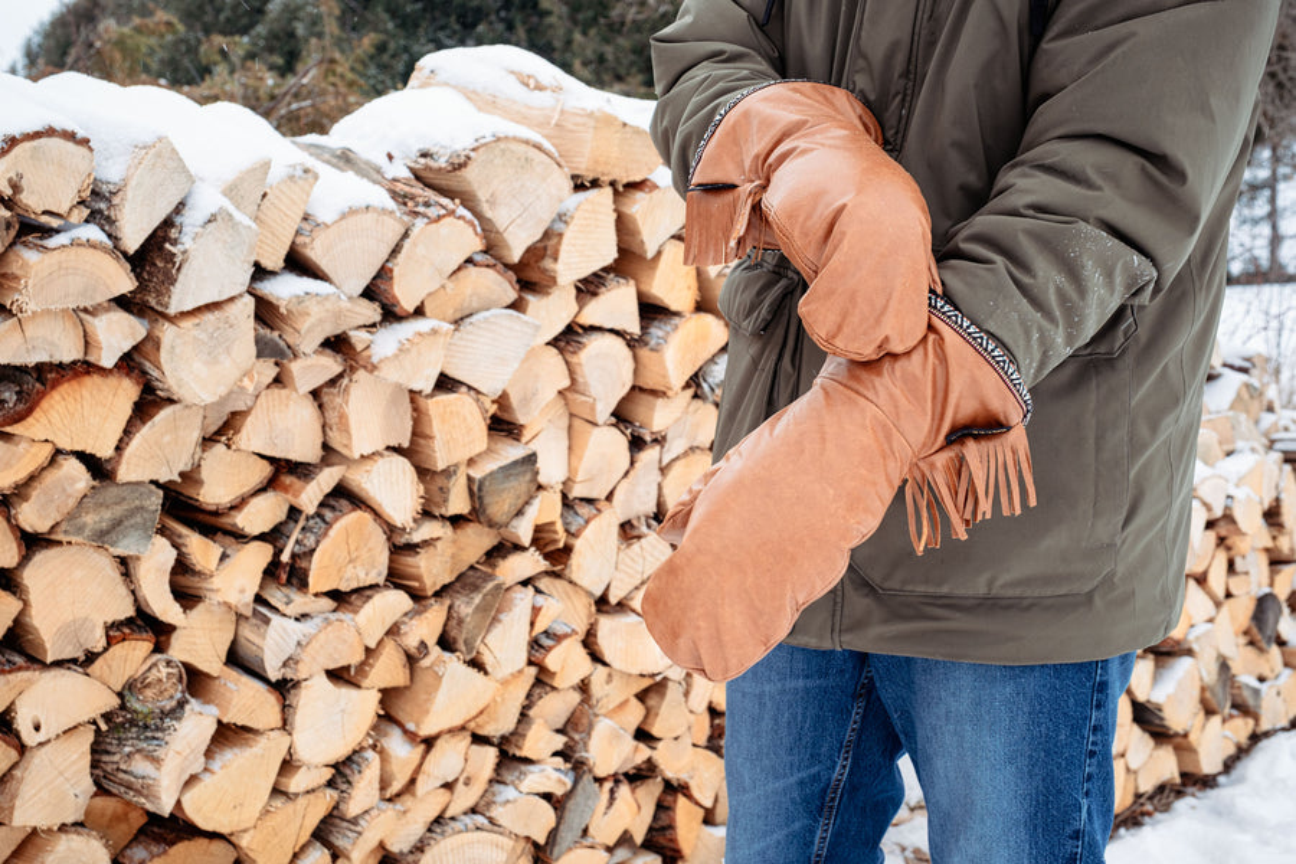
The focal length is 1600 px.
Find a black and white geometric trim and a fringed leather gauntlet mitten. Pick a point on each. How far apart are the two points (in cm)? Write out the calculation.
Black and white geometric trim: at (984, 352), depth ~ 105.5 cm
Fringed leather gauntlet mitten: at (837, 488), depth ~ 105.0 cm
Difference in the image plane ~ 13.3 cm
Depth difference = 105.5 - 105.0 = 0.5 cm
Total distance = sqrt(difference in the image plane**2 + depth difference**2) = sqrt(13.3**2 + 0.5**2) = 13.3 cm
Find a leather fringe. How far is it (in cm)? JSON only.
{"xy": [968, 484], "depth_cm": 108.9}
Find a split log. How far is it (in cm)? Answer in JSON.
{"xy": [552, 110], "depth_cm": 200.9}
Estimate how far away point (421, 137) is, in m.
1.920
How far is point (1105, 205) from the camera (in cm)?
107.0
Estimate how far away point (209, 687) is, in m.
1.794
